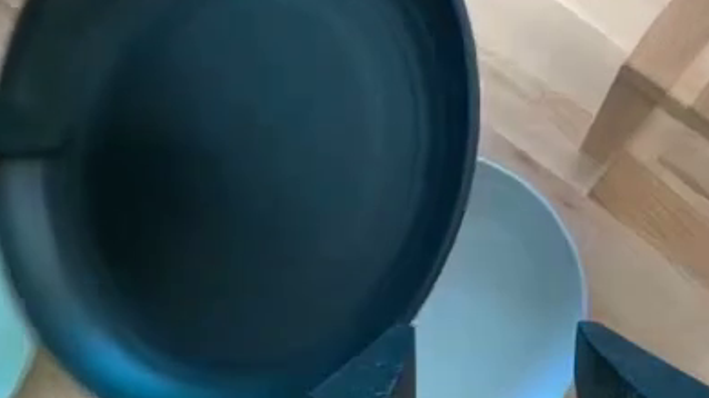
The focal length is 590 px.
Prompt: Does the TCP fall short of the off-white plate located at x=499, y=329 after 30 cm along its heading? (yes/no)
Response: no

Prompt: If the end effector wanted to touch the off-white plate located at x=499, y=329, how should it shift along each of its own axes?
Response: right 2.4 cm, then down 12.6 cm, then forward 24.0 cm

